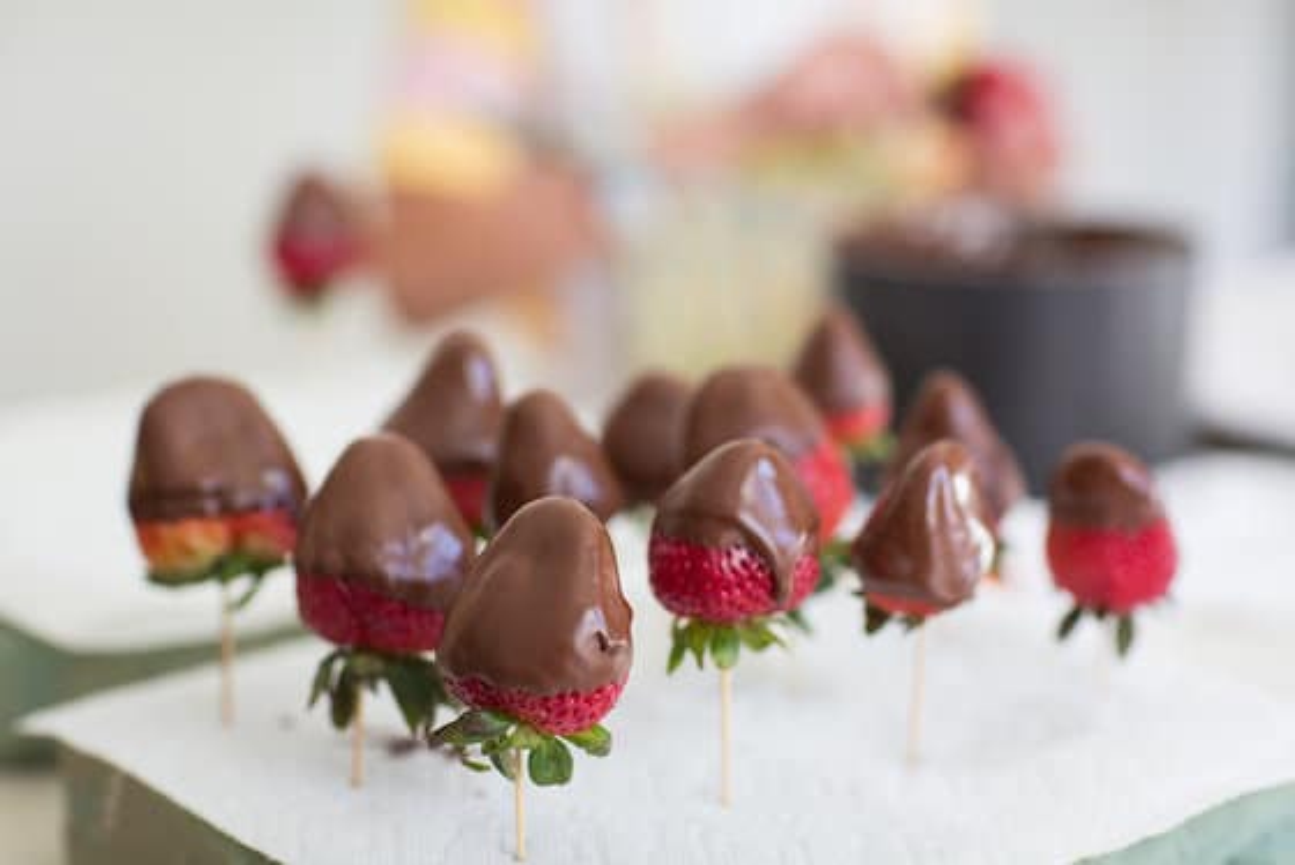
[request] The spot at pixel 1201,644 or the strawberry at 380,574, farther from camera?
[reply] spot at pixel 1201,644
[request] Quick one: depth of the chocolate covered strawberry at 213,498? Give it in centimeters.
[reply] 63.5
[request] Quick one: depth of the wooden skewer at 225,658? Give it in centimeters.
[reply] 65.5
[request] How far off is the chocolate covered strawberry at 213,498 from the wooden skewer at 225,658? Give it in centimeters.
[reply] 4.1
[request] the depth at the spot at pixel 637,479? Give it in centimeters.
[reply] 68.7
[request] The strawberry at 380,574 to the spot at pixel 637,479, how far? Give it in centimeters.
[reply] 10.3
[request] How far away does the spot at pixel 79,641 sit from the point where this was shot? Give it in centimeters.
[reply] 71.4
